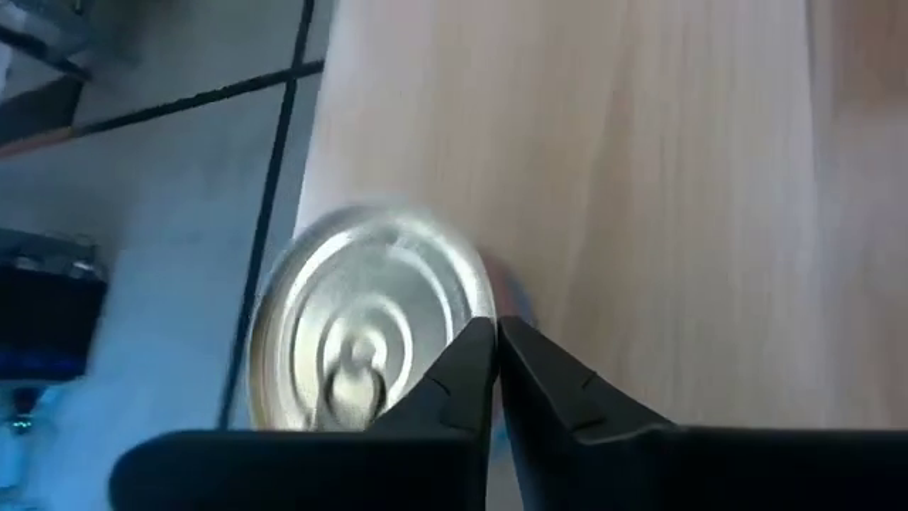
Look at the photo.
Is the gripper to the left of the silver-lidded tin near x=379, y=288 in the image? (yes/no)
no
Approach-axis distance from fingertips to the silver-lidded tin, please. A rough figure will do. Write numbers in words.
thirty millimetres
